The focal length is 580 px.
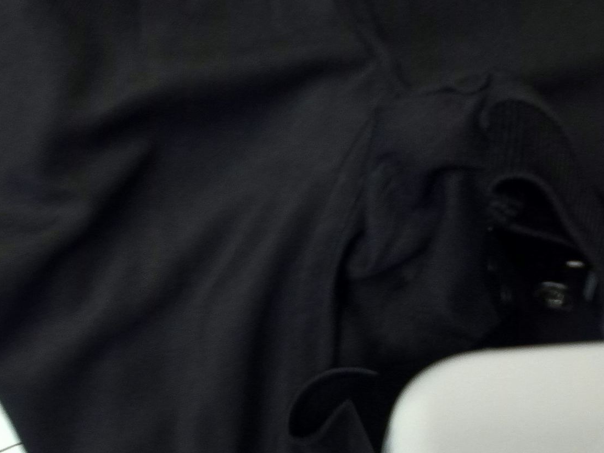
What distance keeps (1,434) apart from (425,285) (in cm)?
14.5

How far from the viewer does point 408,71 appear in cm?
19.9

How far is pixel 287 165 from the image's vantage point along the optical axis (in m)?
0.188

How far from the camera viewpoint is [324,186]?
188 mm

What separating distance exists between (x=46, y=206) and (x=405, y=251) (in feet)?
0.352

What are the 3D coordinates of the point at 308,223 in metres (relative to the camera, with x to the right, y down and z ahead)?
(0.002, -0.001, 0.189)

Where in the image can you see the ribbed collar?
(534,146)

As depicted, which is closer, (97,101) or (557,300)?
(557,300)

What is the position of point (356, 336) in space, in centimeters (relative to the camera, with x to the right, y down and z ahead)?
(1.8, 3.6, 19.0)

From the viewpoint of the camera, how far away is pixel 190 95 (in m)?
0.179

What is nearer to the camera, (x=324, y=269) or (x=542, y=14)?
(x=324, y=269)

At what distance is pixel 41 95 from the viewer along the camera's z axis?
16.5cm

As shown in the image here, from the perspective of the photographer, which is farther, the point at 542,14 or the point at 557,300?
the point at 542,14

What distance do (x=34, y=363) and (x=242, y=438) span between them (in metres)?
0.069

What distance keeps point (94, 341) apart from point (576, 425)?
14.9cm

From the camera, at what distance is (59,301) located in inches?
7.02

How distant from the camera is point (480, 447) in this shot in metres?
0.068

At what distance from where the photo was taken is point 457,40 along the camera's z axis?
201 millimetres
